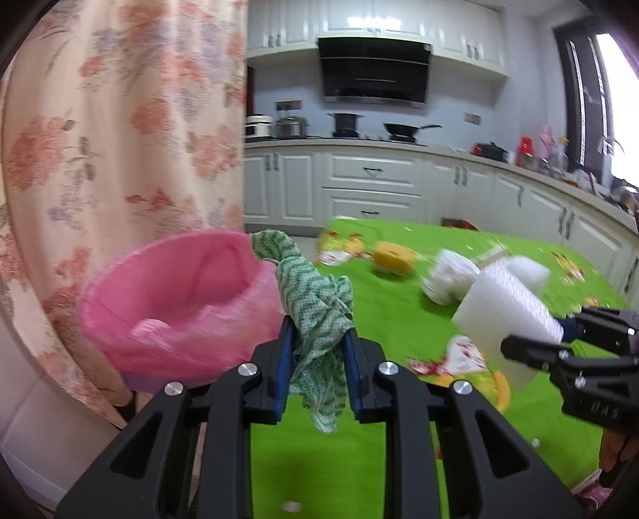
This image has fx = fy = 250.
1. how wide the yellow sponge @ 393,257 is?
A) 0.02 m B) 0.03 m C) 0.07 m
C
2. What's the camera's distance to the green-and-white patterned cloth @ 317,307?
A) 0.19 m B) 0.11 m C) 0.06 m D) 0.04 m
B
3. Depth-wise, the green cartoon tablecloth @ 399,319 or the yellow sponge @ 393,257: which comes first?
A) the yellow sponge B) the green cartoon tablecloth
B
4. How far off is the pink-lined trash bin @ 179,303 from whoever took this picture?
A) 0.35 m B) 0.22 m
A
